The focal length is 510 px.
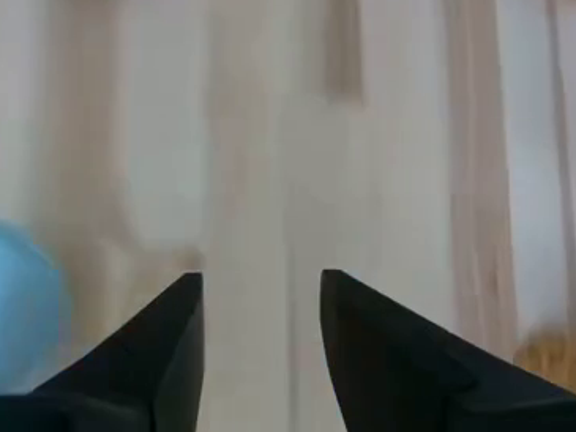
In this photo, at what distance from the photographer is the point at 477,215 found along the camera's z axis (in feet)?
0.976

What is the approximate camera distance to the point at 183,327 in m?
0.077

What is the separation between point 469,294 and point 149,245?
0.564ft

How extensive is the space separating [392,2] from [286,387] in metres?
0.218

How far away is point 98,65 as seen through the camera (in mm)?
236

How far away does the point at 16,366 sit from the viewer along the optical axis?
0.159m

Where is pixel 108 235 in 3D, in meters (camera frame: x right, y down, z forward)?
(-0.084, 0.009, 0.228)

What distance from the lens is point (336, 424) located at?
0.255 metres

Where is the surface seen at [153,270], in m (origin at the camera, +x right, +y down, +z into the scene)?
(-0.063, 0.025, 0.233)

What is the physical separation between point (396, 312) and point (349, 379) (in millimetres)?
15

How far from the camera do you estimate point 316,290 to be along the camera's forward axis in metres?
0.260

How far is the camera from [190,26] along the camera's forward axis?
0.836ft

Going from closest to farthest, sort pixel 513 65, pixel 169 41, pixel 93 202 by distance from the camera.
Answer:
pixel 93 202, pixel 169 41, pixel 513 65

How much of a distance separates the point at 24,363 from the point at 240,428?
0.371 feet

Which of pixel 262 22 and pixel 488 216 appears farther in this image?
pixel 488 216

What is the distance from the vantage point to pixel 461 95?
0.305 metres

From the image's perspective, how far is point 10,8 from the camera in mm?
225

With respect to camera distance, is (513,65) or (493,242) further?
(513,65)

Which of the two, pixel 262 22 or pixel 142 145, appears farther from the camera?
pixel 262 22

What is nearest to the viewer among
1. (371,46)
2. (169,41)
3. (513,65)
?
(169,41)

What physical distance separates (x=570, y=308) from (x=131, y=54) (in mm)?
276

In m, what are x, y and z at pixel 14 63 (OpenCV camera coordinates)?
(-0.128, -0.072, 0.223)

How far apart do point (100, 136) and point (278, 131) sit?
3.52 inches
